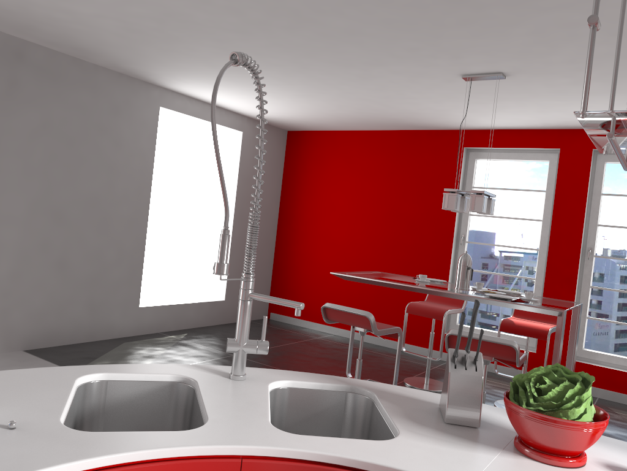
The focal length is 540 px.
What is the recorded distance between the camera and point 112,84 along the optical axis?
5.15 metres

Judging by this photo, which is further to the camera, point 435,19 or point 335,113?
point 335,113

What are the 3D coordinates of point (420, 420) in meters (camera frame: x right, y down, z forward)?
(0.28, 0.48, 1.41)

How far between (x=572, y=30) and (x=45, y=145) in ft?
13.5

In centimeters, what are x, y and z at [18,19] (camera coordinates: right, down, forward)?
(-215, -157, 395)

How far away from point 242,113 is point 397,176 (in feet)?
6.62

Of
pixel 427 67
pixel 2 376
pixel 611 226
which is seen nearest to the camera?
pixel 2 376

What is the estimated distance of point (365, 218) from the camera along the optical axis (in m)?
6.74

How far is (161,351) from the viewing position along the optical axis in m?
5.19

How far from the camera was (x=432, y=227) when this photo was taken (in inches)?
246

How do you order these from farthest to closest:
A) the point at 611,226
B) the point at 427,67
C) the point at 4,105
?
the point at 611,226 > the point at 4,105 > the point at 427,67

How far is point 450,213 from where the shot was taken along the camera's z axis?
614 cm

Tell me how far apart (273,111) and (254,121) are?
0.70 meters

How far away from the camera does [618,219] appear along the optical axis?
17.5 feet

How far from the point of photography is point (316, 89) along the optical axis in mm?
5013

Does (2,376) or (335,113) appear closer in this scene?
(2,376)

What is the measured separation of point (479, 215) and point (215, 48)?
136 inches

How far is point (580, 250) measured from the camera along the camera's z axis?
5.39 metres

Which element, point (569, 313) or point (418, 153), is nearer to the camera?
point (569, 313)

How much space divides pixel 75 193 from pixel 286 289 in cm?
321

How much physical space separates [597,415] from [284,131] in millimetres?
6487

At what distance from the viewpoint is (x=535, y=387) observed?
1325 mm

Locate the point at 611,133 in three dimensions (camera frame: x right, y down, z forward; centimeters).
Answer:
(56, -19, 103)
